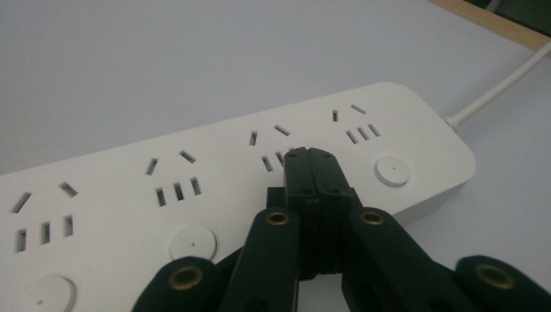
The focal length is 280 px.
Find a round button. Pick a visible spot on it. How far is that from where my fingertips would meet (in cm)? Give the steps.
Where the fingertips would meet: at (297, 177), depth ~ 11.2 cm
Round button: at (391, 170), depth ~ 11.5 cm
Ahead = object depth - fingertip depth = 11.5 - 11.2 = 0.3 cm
Right of the fingertips ~ 3.9 cm
Down from the fingertips ~ -0.2 cm
Total distance = sqrt(ahead**2 + right**2 + down**2) = sqrt(0.3**2 + 3.9**2 + (-0.2)**2) = 3.9 cm
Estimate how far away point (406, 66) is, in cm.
21.5
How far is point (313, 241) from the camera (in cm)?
7.7
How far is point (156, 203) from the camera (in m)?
0.098
